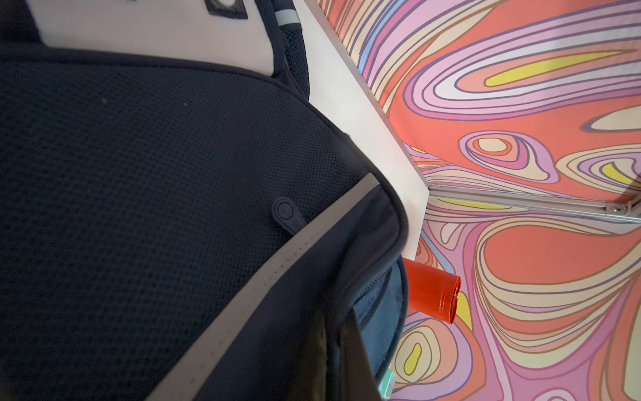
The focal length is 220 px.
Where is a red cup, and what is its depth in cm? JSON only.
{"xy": [435, 286], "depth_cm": 49.0}
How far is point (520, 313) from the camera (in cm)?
59.5
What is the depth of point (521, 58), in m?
0.319
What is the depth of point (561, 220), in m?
0.606
